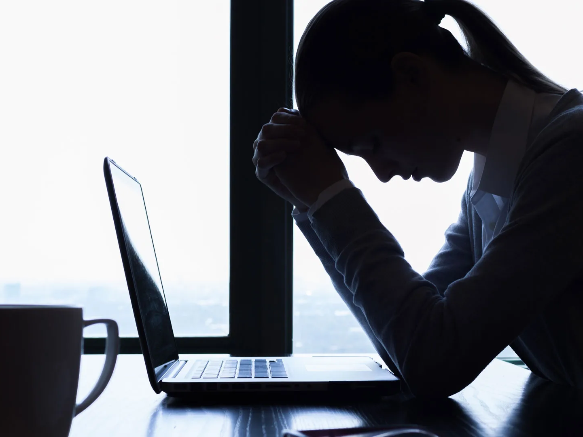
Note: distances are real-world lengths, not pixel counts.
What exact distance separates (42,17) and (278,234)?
863 millimetres

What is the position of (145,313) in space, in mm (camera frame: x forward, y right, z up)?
(738, -159, -104)

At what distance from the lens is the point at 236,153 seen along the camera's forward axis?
1.78 m

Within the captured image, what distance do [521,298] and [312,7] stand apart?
4.38 ft

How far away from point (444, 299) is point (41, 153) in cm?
137

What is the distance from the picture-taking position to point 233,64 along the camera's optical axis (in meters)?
1.80

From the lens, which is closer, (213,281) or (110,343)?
(110,343)

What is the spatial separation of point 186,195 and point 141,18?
1.63 ft

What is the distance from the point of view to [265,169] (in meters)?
0.93

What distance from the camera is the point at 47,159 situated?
178 cm

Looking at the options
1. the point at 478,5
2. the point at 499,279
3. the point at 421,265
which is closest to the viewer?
the point at 499,279

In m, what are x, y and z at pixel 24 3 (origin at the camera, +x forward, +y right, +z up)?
(1.83, -0.71, 0.58)

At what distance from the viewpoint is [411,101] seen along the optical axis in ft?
2.94

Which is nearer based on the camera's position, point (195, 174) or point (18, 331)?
point (18, 331)

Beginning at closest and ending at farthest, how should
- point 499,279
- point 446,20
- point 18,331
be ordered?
point 18,331 → point 499,279 → point 446,20

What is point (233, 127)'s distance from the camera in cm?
178

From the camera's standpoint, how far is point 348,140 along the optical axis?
3.03ft

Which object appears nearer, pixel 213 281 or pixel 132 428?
pixel 132 428

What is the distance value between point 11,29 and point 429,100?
1.36 meters

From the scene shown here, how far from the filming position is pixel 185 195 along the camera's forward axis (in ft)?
5.89

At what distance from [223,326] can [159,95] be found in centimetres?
64

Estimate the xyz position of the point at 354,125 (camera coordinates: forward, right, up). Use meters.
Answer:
(0.90, 0.09, 0.13)

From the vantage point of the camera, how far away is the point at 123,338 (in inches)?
67.9
